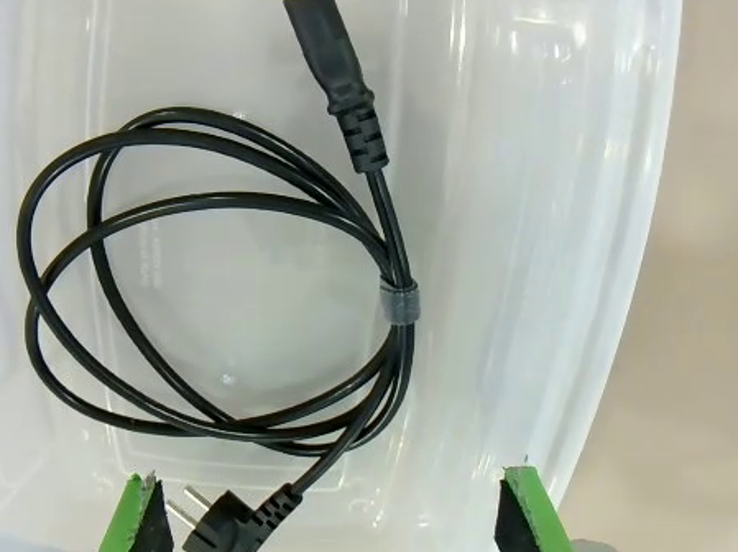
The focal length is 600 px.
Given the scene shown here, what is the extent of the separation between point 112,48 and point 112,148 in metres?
0.041

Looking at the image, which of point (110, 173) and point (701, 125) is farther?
point (701, 125)

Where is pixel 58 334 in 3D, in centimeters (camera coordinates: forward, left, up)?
(21.1, 12.1, -2.1)

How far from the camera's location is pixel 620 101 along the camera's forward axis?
129mm

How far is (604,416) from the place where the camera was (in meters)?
0.296

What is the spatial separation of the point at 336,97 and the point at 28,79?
118 millimetres

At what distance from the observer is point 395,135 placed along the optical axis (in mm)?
228

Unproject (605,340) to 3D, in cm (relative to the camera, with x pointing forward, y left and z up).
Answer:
(14.5, -6.1, -1.6)

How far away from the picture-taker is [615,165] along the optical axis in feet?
0.438

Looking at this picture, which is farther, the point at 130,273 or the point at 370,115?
the point at 130,273

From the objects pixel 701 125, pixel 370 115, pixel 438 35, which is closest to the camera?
pixel 370 115

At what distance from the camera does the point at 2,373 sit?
20.8 cm

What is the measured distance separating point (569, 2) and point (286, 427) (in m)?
0.217

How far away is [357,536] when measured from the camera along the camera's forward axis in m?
0.308

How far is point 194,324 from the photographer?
0.808ft

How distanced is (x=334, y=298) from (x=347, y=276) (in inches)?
0.43

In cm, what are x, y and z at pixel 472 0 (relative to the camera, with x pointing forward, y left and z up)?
(21.4, -4.1, 10.8)

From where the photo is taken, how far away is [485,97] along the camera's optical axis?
231 millimetres

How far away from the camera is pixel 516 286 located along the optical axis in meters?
0.264

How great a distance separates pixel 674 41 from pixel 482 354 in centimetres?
18.2

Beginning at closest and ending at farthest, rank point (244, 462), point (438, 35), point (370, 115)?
point (370, 115), point (438, 35), point (244, 462)

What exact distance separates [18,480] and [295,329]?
14.1 cm

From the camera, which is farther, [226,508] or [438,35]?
[226,508]
